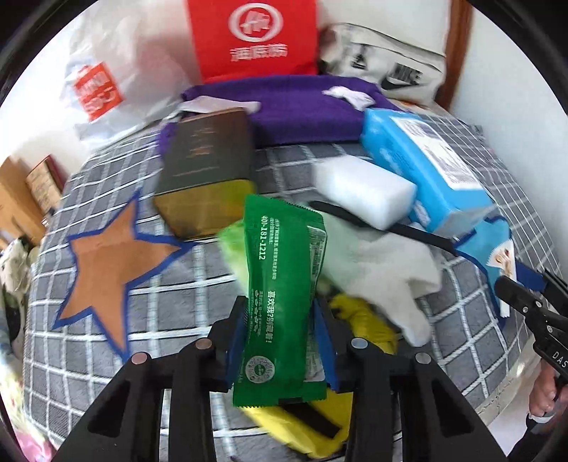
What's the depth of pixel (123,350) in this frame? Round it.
About 13 centimeters
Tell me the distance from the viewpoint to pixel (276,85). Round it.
About 33 centimeters
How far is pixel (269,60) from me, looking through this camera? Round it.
About 29 centimeters
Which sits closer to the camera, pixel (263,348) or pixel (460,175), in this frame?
Pixel (263,348)
